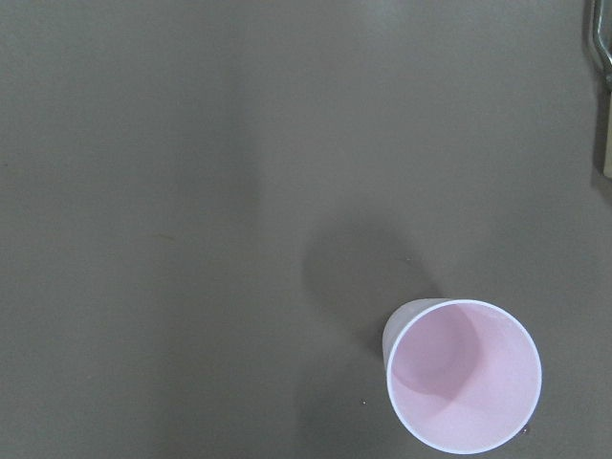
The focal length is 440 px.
Which is nearer to us in this shot, the spot at (284, 425) or the spot at (529, 352)?
Answer:
spot at (529, 352)
what depth is the cup at (464, 376) at
Measure in inches. Roughly is fine. Number only.
Answer:
11
What distance separates the spot at (313, 260) from the camera in inches? Roughly is fine. Number only.
Answer:
12
